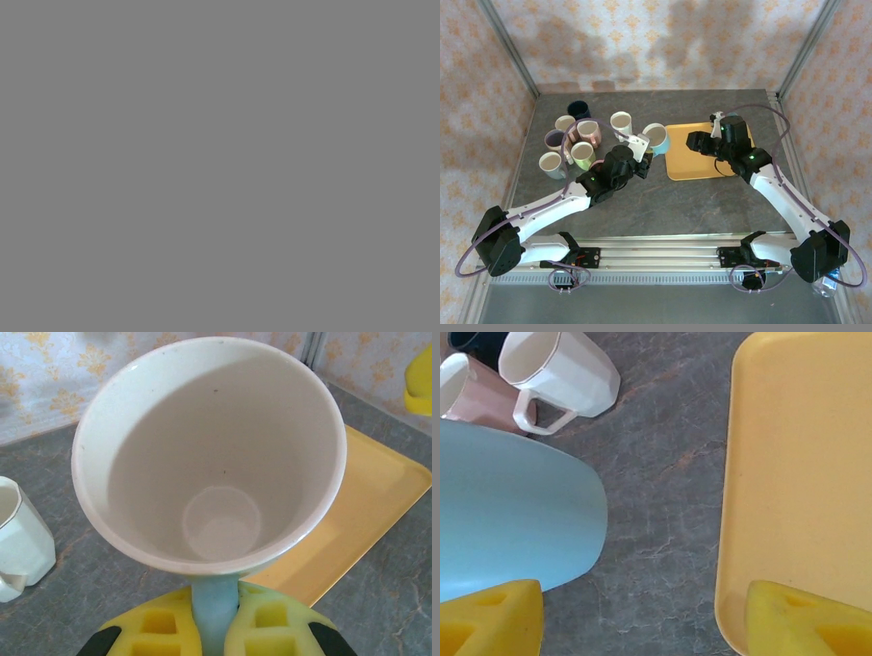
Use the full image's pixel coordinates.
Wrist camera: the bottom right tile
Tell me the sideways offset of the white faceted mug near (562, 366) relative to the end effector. 7.5 cm to the left
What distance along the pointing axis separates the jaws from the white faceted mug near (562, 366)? Around 29.8 cm
